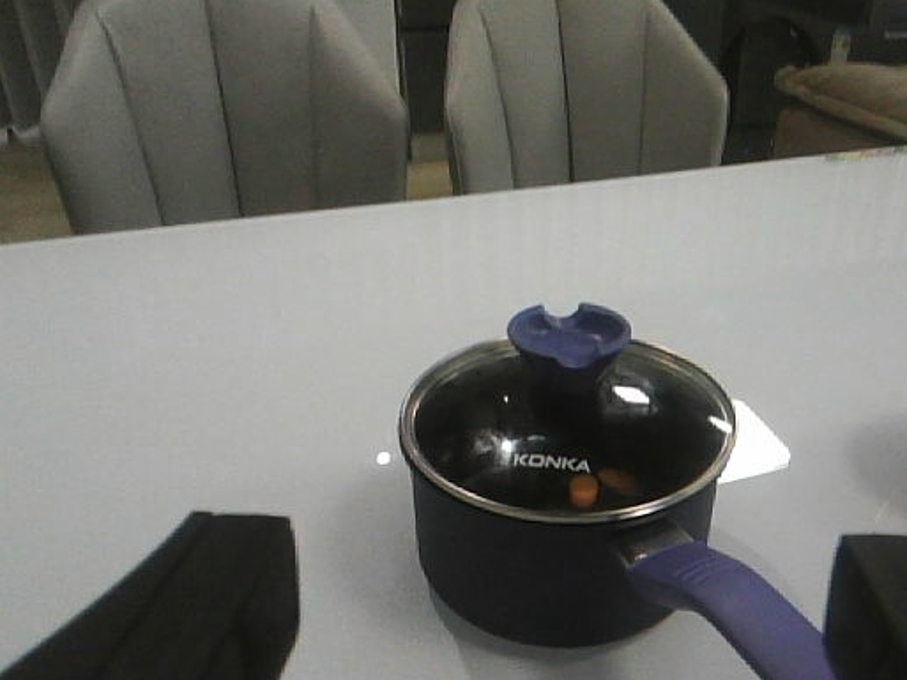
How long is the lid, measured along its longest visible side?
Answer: 167 millimeters
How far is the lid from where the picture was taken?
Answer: 413 millimeters
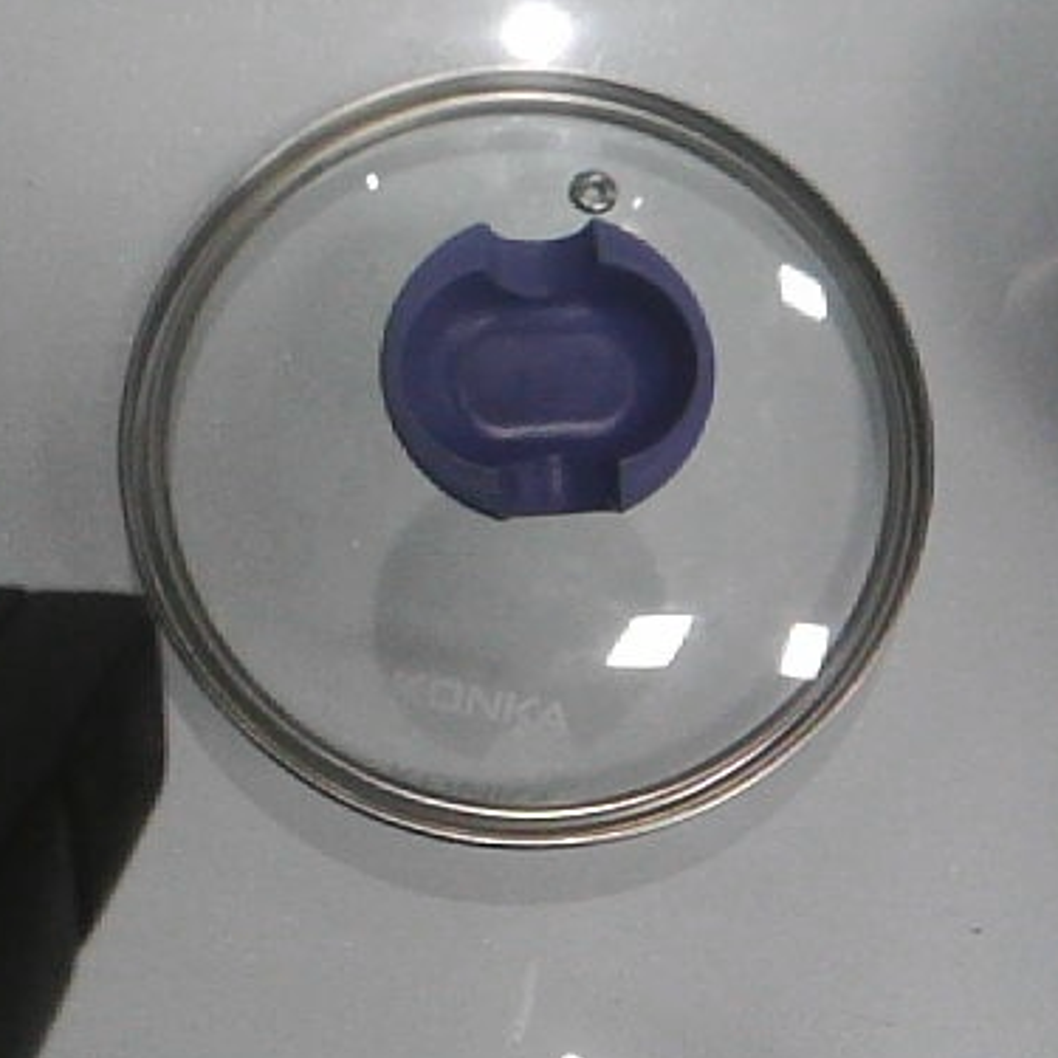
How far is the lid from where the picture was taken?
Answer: 254 millimeters
